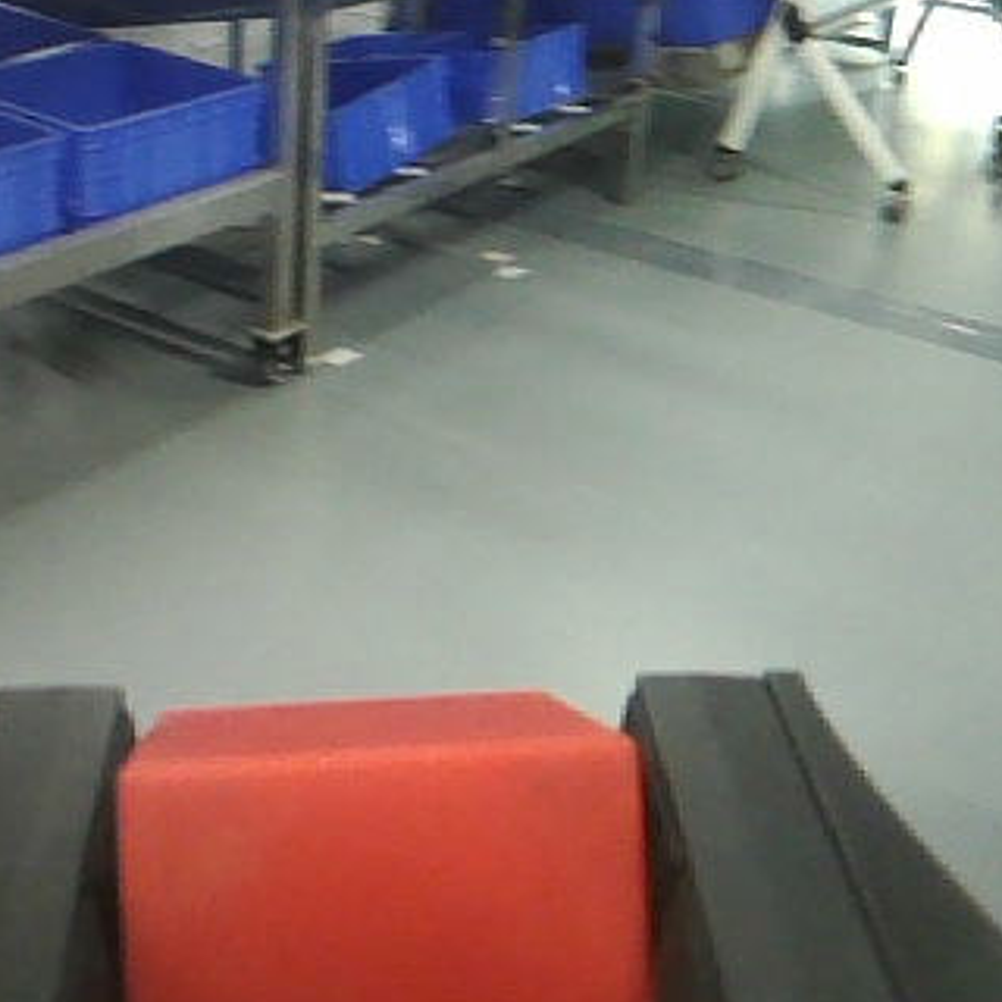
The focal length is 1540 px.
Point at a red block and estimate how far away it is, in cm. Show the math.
Pixel: (386, 897)
Edge pixels: (130, 978), (646, 947)
Span in pixels = √((646 - 130)² + (978 - 947)²) = 517 px
True span ≈ 3.2 cm
Distance from the camera = focal length × true span / span in pixels = 1540 × 3.2 / 517 = 9.5 cm
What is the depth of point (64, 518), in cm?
224.3
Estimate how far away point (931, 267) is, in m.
3.446
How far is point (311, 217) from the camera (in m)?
2.618
